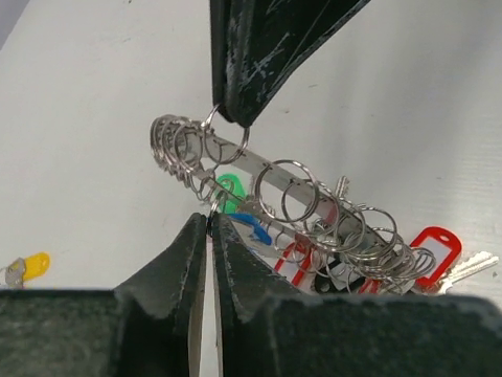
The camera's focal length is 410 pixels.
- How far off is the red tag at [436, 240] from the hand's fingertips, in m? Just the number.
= 0.16
